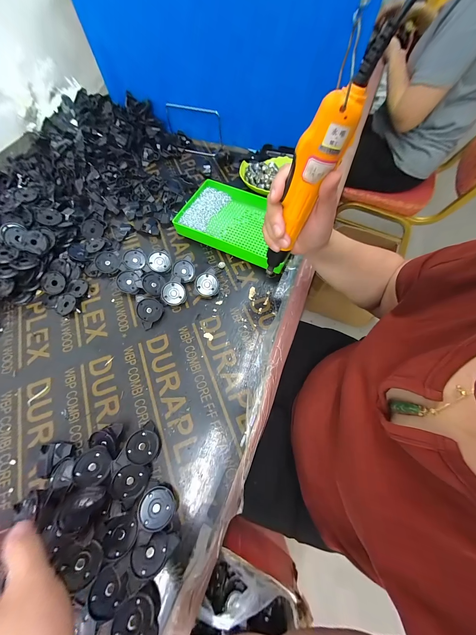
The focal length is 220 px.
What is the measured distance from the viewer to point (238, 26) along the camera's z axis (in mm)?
304

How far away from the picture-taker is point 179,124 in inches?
24.76

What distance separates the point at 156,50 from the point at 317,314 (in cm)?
105.5

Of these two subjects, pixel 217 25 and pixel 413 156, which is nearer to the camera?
pixel 217 25

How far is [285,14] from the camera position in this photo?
26.4 cm

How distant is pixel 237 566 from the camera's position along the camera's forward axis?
1.321ft

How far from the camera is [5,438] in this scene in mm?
331

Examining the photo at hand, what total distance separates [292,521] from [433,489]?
13.69 inches

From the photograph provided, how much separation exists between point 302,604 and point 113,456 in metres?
0.439

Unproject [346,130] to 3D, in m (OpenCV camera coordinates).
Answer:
(0.096, -0.166, 0.196)

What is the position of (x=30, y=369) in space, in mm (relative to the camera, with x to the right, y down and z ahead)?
(-350, 88, 374)

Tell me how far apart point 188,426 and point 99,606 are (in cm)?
19.2

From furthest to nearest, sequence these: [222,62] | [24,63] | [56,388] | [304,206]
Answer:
1. [24,63]
2. [222,62]
3. [56,388]
4. [304,206]

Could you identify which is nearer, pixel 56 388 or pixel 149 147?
pixel 56 388

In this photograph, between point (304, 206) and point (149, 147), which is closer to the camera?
point (304, 206)

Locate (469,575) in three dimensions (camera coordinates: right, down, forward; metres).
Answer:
(0.139, 0.155, 0.133)

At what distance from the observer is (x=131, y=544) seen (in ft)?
0.871

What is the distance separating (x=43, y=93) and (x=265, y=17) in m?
0.673

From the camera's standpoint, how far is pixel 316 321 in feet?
3.834

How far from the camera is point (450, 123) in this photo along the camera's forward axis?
2.323ft

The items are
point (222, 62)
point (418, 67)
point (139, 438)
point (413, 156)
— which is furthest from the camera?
point (413, 156)

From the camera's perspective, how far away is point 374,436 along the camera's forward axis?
0.227 m

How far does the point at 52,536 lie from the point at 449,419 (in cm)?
44.8
